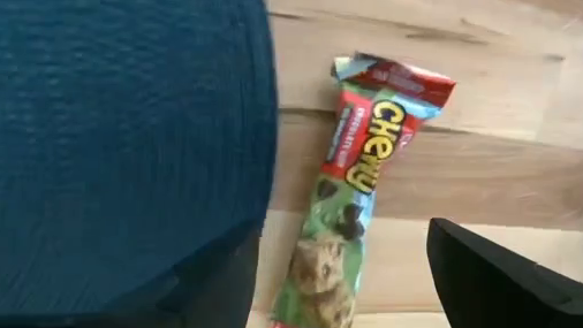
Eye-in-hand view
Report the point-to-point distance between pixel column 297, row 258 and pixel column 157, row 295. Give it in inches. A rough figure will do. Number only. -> 4
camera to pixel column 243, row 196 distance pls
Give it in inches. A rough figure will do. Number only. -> 6
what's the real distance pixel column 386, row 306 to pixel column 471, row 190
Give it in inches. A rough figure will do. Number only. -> 3
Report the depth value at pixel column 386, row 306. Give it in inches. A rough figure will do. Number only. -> 7
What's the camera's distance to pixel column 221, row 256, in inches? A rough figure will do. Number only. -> 3
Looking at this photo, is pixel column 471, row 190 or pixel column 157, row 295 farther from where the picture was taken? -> pixel column 471, row 190
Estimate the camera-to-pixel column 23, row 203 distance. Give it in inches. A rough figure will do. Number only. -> 5
